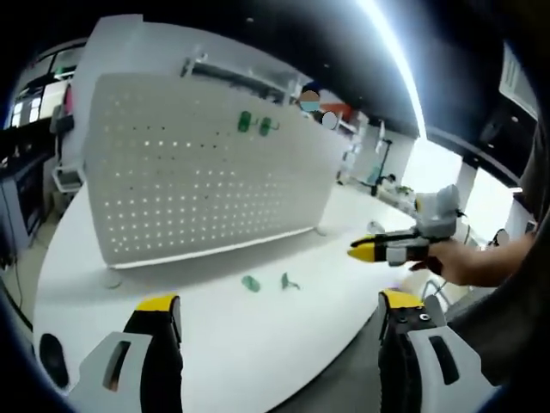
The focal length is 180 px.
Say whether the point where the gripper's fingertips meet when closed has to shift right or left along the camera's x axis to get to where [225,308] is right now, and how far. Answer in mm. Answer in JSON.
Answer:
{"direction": "left", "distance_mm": 95}

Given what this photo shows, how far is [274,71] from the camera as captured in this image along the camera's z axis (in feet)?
8.569

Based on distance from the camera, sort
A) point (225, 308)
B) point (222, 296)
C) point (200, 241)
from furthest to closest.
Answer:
point (200, 241)
point (222, 296)
point (225, 308)

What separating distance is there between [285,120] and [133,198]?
36.0cm

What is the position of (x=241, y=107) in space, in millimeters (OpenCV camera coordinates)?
(-70, -198, 306)

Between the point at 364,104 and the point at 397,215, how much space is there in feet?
11.542

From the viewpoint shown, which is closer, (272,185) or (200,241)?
(200,241)

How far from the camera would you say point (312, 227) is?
0.709 m

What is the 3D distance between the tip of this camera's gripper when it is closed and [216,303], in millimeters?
245

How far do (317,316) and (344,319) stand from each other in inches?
2.56

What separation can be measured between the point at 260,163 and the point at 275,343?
1.210ft

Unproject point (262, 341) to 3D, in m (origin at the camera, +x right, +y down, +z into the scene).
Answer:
(-0.026, 0.223, 0.253)

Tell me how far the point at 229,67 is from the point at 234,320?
2.496 m

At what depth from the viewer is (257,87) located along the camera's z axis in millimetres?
2418

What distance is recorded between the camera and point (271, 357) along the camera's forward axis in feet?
0.740

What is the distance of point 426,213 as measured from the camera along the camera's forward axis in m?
0.192

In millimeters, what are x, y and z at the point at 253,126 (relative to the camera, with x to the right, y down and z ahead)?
(-50, -171, 345)

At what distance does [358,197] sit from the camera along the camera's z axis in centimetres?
156.9

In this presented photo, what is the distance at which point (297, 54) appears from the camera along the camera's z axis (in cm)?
231.6

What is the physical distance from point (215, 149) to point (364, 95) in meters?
4.234

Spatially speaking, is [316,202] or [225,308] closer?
[225,308]

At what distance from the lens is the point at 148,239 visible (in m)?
0.299

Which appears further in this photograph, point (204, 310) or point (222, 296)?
point (222, 296)

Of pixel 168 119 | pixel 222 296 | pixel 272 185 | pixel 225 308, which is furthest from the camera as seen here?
pixel 272 185

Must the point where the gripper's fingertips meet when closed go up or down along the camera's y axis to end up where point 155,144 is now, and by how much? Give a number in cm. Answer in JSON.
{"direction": "up", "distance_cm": 16.0}

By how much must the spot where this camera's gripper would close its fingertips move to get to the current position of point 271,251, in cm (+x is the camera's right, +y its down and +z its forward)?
(-1.3, 6.7, 38.6)

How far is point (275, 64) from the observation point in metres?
2.529
